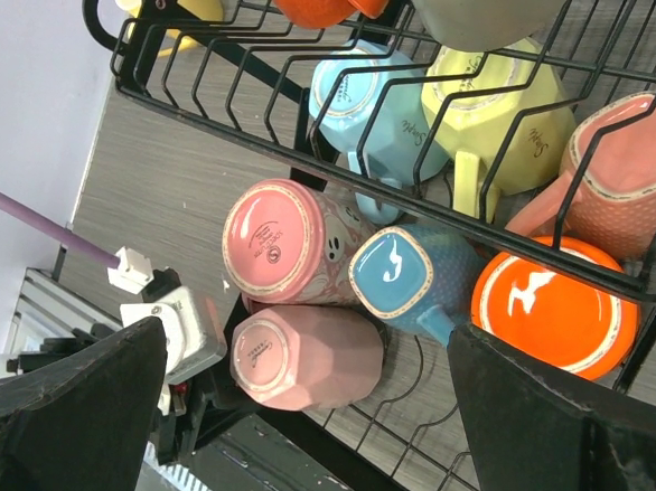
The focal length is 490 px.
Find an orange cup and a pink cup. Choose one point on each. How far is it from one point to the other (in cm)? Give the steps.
Orange cup: pixel (560, 319), depth ~ 25.3 cm
Pink cup: pixel (296, 234), depth ~ 31.6 cm
Gap across the image ~ 15.0 cm
Depth gap = 31.6 - 25.3 = 6.3 cm
Distance = sqrt(gap across the image**2 + depth gap**2) = sqrt(15.0**2 + 6.3**2) = 16.3 cm
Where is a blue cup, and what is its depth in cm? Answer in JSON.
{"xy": [399, 131], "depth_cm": 31.9}
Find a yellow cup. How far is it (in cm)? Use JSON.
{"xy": [477, 117], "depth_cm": 26.5}
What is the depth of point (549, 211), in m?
0.26
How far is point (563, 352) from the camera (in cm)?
25.0
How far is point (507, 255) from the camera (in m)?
0.27
